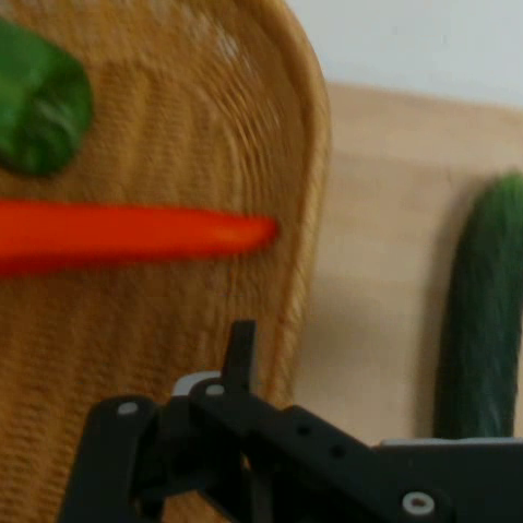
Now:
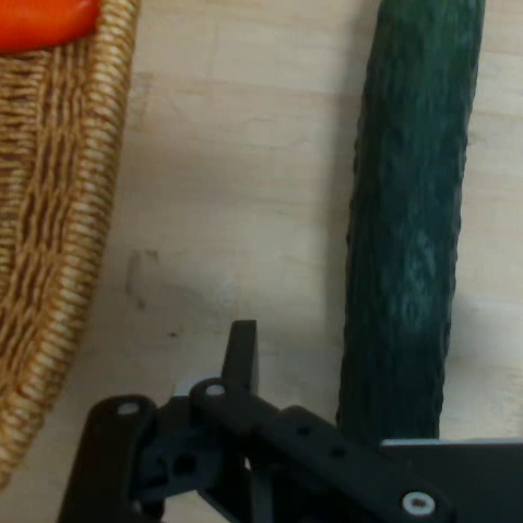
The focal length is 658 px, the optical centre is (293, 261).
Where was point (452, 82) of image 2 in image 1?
[514, 296]
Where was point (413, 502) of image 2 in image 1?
on the gripper
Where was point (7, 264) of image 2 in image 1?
hidden
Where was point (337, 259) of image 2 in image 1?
[425, 411]
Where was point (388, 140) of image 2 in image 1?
[468, 335]
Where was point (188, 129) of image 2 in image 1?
[320, 308]
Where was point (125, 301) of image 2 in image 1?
hidden
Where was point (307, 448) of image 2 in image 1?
on the gripper
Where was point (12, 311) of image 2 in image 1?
hidden
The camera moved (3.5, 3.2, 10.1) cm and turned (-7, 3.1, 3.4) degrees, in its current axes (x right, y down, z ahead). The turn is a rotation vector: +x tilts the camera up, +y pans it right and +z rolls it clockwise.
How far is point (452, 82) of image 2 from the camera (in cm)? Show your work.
Match in image 1: (514, 296)
Lens distortion: small
Without the rotation = (514, 296) rotated by (7, -3.1, -3.4) degrees = (475, 204)
Shift in y = 204 − 82 = 122 px
Pixels from centre = 204 − 261 = -57 px
Depth = (focal length × move down − pixels from centre × move ahead) ÷ shift = (658 × 3.2 − (-57) × 10.1) ÷ 122 = (2105.6 − (-575.7)) ÷ 122 = 2681.3 ÷ 122 = 22.0 cm
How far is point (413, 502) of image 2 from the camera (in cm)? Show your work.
Match in image 1: it moves with the camera, so can't triangulate
Depth ≈ 9.5 cm
